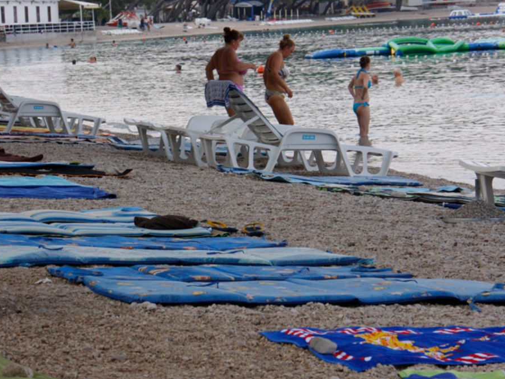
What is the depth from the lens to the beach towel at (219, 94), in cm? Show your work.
Edge pixels: (204, 88), (238, 88)
True span across the line of sight: about 35.9 cm
Span in pixels = 238 - 204 = 34 px
Focal length: about 1770 px
Depth = focal length * true span / span in pixels = 1770 * 35.9 / 34 = 1868.9 cm
